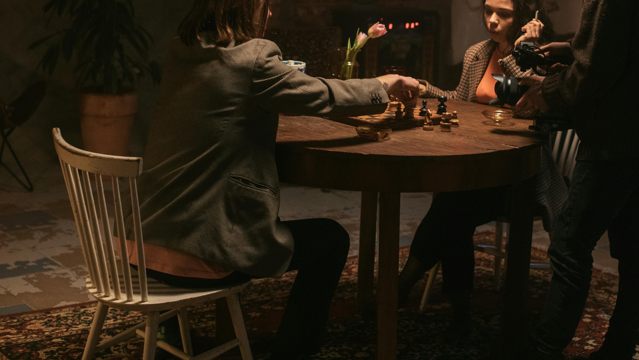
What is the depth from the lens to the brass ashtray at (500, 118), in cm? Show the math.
Edge pixels: (481, 112), (512, 113)
Actual size parallel to the image plane ≈ 10.5 cm
Size in the image = √((512 - 481)² + (113 - 112)²) = 31 px
Focal length ≈ 940 px
Distance from the camera = focal length × actual size / size in the image = 940 × 10.5 / 31 = 318.4 cm
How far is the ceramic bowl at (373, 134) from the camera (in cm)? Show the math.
Edge pixels: (355, 129), (390, 133)
Actual size parallel to the image plane ≈ 10.3 cm
Size in the image = √((390 - 355)² + (133 - 129)²) = 35 px
Distance from the camera = focal length × actual size / size in the image = 940 × 10.3 / 35 = 276.6 cm
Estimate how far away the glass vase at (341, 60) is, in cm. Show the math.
Edge pixels: (344, 46), (344, 78)
Actual size parallel to the image plane ≈ 10.8 cm
Size in the image = 78 - 46 = 32 px
Distance from the camera = focal length × actual size / size in the image = 940 × 10.8 / 32 = 317.2 cm
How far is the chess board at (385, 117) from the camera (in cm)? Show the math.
Edge pixels: (332, 116), (437, 125)
Actual size parallel to the image plane ≈ 33.4 cm
Size in the image = √((437 - 332)² + (125 - 116)²) = 105 px
Distance from the camera = focal length × actual size / size in the image = 940 × 33.4 / 105 = 299.0 cm
